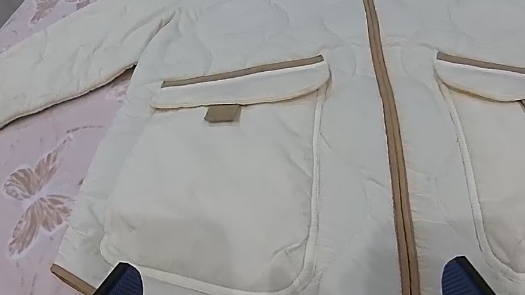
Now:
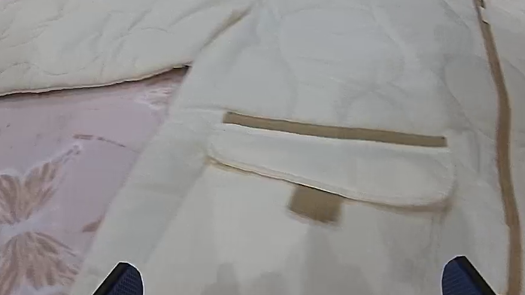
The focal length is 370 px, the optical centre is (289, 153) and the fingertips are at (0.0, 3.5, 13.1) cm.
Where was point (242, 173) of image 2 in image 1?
[174, 110]
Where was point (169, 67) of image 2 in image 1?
[123, 69]
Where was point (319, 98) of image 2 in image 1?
[227, 57]
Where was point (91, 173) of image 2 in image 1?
[81, 149]
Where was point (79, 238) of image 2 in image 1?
[76, 190]
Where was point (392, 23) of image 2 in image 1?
out of view
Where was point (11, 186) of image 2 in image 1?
[25, 175]
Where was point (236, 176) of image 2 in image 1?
[171, 114]
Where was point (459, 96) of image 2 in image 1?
[334, 28]
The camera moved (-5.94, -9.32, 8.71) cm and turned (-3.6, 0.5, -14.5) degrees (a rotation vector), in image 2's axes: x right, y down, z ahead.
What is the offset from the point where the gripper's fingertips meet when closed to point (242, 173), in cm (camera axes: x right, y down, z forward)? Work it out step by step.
Match in image 1: (174, 110)
Lens distortion: small
With the camera's turn undone = (174, 110) rotated by (3.6, -0.5, 14.5) degrees = (187, 58)
Parallax in y = 58 - 173 = -115 px
Pixels from centre = 58 - 153 = -95 px
Depth = (focal length * move down - pixels from centre * move ahead) / parallax = (370 * (-9.32) - (-95) * 8.71) / (-115) = (-3448.4 - (-827.45)) / (-115) = -2620.95 / (-115) = 22.8 cm
Right of the camera = (x - centre x) * depth / focal length = (242 - 289) * 22.8 / 370 = -2.9 cm
Down from the camera = (y - centre y) * depth / focal length = (173 - 153) * 22.8 / 370 = 1.2 cm
From the fingertips = (right, down, depth) - fingertips = (-2.9, 1.2, 22.8) - (0.0, 3.5, 13.1) = (-2.9, -2.3, 9.7) cm
Would closing now pinch that exact spot? no
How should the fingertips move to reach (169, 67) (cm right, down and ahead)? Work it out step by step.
Match in image 1: (123, 69)
Lens distortion: too large to triangulate
Depth: about 28.5 cm
Right of the camera: about -9.8 cm
Down from the camera: about -7.1 cm
From the fingertips = (right, down, depth) - fingertips = (-9.8, -7.1, 28.5) - (0.0, 3.5, 13.1) = (-9.8, -10.6, 15.4) cm
Would closing now pinch that exact spot? no
